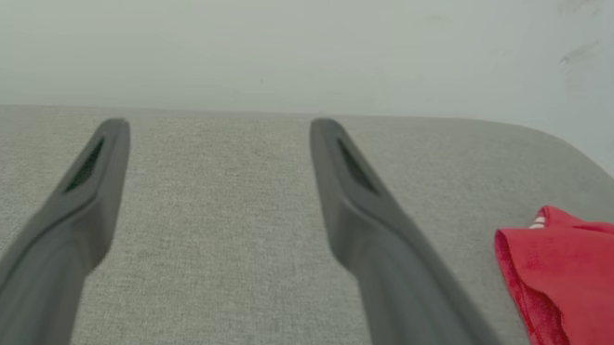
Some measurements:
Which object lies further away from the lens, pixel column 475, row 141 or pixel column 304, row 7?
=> Pixel column 304, row 7
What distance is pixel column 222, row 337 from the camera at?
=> Approximately 28.0 centimeters
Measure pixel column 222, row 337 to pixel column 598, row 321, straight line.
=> Approximately 21.2 centimeters
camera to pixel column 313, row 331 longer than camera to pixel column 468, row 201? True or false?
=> False
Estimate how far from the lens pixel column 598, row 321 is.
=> Approximately 30.1 centimeters
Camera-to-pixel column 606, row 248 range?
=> Approximately 35.3 centimeters
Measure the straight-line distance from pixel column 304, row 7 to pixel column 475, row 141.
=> Approximately 27.3 centimeters
